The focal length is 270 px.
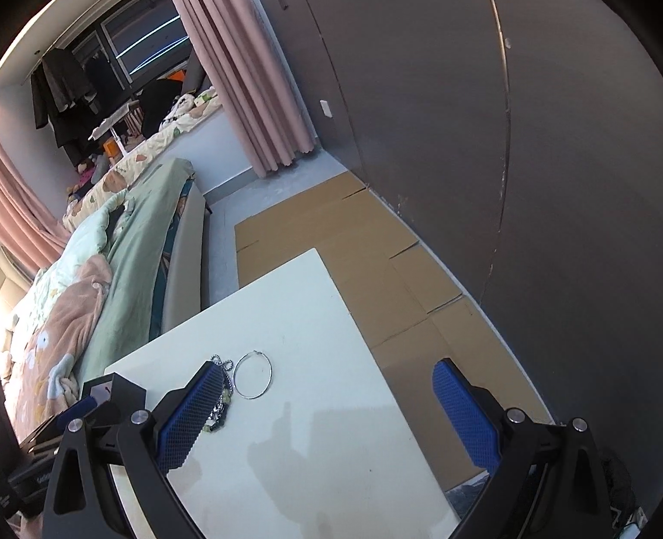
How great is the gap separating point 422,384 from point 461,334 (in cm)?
17.5

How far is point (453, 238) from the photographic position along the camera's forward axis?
67.5cm

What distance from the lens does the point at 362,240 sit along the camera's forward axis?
993 mm

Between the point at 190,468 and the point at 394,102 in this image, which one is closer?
the point at 190,468

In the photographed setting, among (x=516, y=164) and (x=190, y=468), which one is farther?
(x=516, y=164)

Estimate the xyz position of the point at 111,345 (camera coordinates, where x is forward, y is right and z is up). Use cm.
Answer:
(39.0, -45.8, -15.0)

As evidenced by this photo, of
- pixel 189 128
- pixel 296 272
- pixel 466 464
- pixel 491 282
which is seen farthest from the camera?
pixel 189 128

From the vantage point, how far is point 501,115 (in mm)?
307

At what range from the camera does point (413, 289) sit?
2.582ft

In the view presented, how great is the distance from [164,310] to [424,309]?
2.506ft

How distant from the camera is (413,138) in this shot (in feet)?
2.008

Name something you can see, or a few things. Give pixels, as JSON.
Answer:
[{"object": "hoop", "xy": [252, 374]}, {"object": "chain", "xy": [221, 404]}]

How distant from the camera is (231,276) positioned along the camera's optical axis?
1.099 metres

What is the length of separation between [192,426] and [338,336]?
0.609ft

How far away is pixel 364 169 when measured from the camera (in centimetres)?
111.4

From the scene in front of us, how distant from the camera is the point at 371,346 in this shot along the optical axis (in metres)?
0.710

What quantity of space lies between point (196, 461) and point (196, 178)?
1.741 m

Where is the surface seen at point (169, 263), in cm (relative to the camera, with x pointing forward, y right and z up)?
(82.7, -58.2, 3.1)
